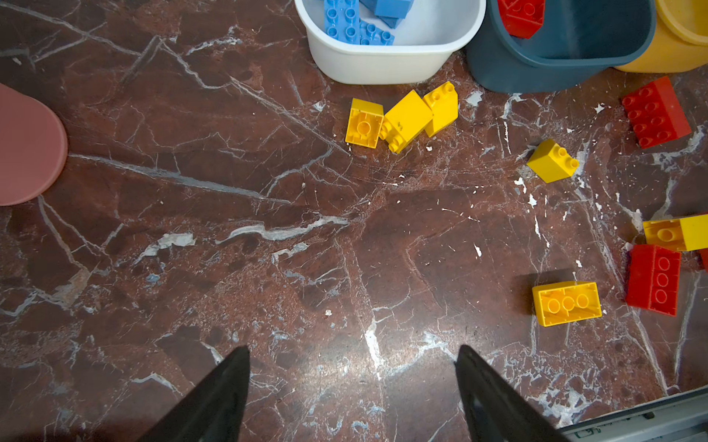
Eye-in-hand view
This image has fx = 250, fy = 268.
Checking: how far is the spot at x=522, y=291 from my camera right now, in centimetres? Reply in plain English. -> The depth is 26.1 cm.
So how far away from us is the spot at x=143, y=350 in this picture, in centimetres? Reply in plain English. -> 21.9 cm or so.
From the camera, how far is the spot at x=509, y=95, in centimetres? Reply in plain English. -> I'd say 28.0 cm.
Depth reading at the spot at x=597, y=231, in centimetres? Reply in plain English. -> Close to 27.7 cm.
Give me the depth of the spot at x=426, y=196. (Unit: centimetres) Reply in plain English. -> Roughly 25.9 cm.
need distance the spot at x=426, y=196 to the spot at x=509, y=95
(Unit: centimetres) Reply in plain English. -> Around 15.0 cm, point to point.
